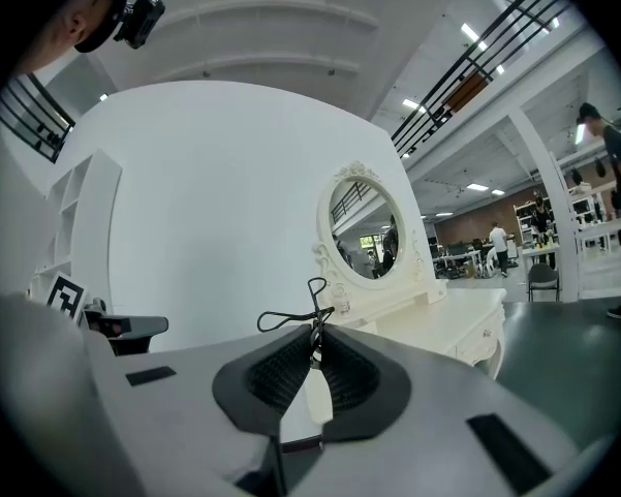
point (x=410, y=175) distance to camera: 289 centimetres
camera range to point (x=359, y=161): 80 centimetres
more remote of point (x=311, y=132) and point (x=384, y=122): point (x=384, y=122)
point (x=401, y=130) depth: 271 centimetres
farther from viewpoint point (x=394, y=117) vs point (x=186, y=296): point (x=394, y=117)
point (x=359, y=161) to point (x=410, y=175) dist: 308 centimetres
